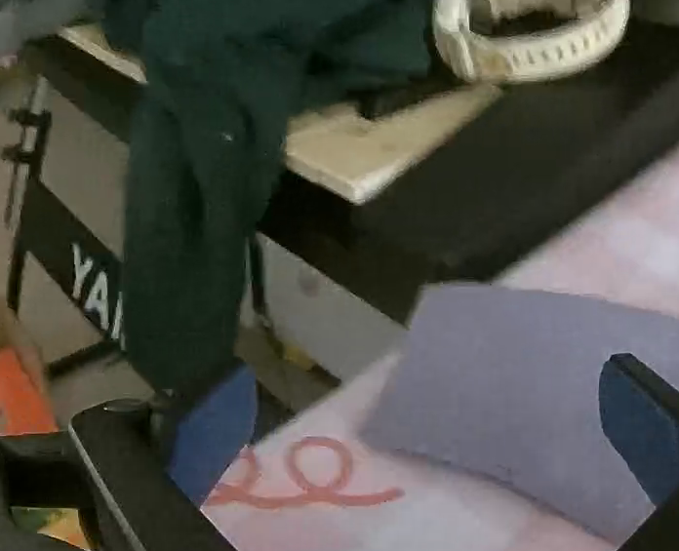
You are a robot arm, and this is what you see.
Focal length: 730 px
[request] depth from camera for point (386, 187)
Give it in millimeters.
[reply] 285
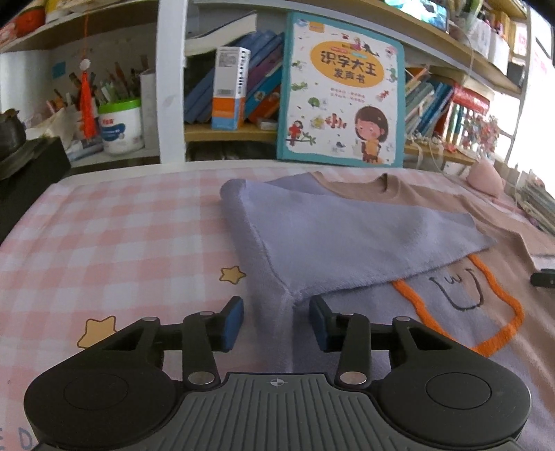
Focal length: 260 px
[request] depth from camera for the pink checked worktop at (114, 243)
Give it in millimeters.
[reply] 210
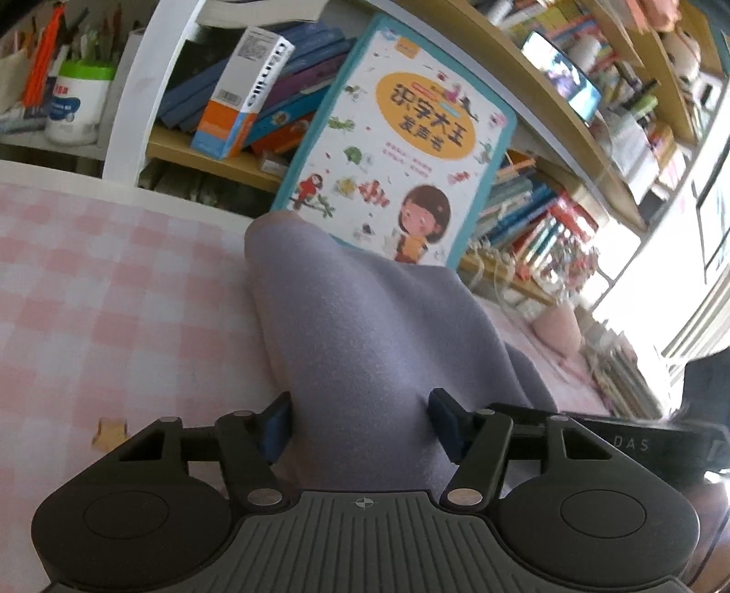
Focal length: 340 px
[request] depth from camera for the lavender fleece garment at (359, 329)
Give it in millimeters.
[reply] 154
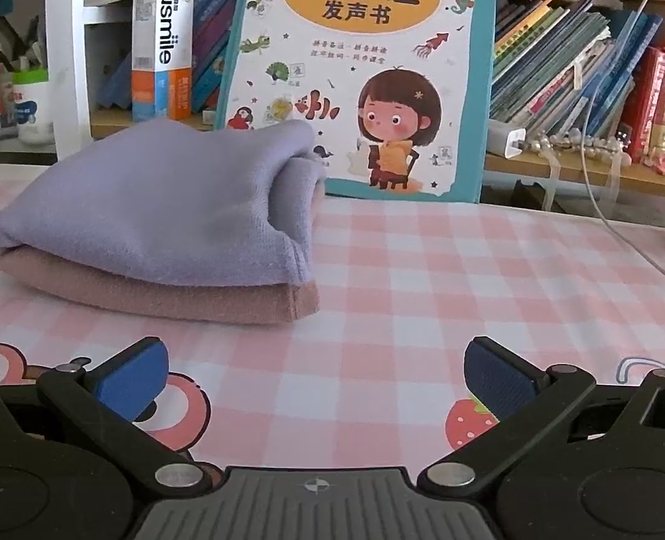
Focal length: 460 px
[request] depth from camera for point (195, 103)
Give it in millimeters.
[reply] 481
